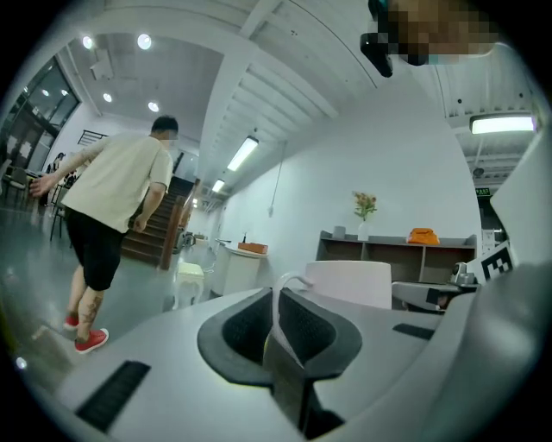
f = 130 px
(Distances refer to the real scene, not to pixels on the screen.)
the spot at (x=247, y=231) distance from the spot at (x=334, y=138):
7 feet
the spot at (x=335, y=240) distance to camera:
3 feet
the spot at (x=287, y=201) observed depth:
5 feet
z offset the spot at (x=247, y=231) from the spot at (x=334, y=138):
4 feet
the spot at (x=341, y=134) depth:
4 feet
